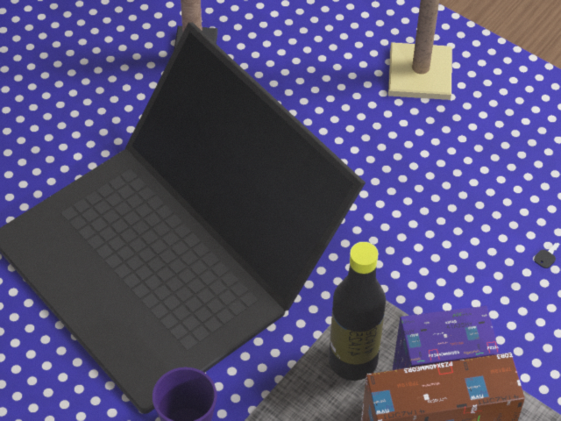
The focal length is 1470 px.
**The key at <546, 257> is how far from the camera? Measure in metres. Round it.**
1.9 metres

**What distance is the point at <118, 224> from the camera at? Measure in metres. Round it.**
1.9 metres

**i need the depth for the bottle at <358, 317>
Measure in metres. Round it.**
1.6 metres

